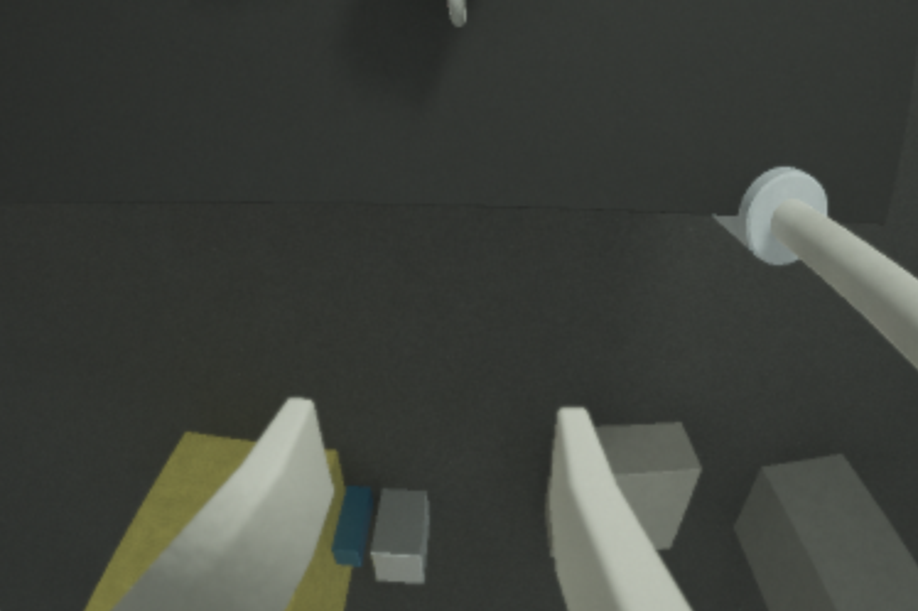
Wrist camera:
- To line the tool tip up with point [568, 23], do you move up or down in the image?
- up
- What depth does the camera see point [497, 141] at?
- 42.4 cm
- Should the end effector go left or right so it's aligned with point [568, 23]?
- right
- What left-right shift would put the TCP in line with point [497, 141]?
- right 0.7 cm
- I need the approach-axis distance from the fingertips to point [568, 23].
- 36.0 cm
